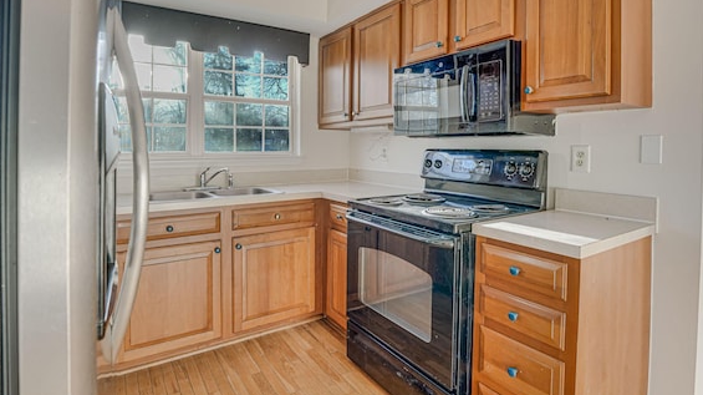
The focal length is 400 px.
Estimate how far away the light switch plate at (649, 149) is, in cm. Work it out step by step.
Edges: (651, 134), (651, 164)
True span ≈ 11.9 cm
Apparent span = 164 − 134 = 30 px
Distance = focal length × true span / apparent span = 400 × 11.9 / 30 = 158.7 cm
